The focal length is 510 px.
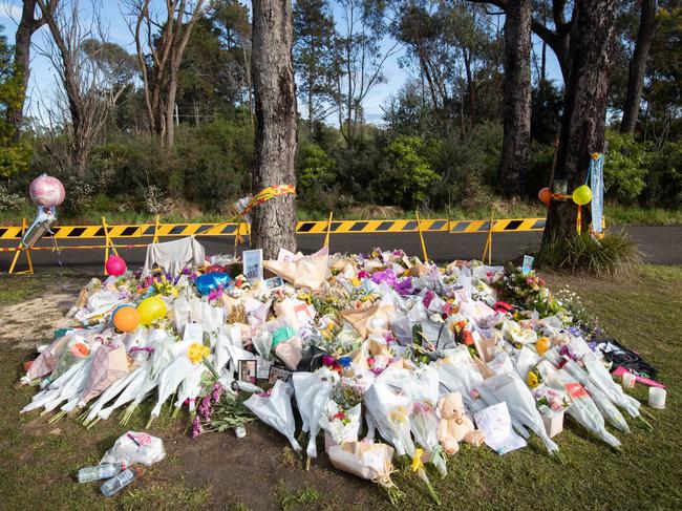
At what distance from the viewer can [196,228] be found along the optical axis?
7.86 m

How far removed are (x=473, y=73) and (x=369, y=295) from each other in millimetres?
26434

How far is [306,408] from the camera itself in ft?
11.3

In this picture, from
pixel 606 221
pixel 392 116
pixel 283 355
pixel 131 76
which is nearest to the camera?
pixel 283 355

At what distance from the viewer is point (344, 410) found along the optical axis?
10.9 ft

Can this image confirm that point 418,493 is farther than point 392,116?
No

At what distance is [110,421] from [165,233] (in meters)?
4.65

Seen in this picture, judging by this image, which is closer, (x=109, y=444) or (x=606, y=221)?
(x=109, y=444)

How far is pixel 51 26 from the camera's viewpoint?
663 inches

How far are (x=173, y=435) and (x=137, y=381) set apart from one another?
682mm

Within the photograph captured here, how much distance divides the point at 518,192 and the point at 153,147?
12440mm

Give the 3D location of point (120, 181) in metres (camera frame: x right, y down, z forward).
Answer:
(-7.72, -2.60, 17.67)

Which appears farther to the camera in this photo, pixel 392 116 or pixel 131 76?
pixel 131 76

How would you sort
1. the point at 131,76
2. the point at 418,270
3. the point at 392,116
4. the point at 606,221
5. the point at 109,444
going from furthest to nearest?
the point at 131,76 → the point at 392,116 → the point at 606,221 → the point at 418,270 → the point at 109,444

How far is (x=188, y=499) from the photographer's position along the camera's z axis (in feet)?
9.29

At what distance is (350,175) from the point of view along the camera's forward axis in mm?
16875

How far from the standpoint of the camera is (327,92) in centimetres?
2967

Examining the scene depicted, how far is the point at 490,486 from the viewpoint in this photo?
9.55 feet

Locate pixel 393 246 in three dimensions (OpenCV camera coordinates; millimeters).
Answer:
(1167, -208, 11133)

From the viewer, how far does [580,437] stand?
341 centimetres

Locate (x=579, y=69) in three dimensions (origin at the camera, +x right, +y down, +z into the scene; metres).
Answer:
(3.37, -2.62, 7.14)

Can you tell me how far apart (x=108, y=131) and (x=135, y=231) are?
17866 mm

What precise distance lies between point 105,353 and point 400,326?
2.46m
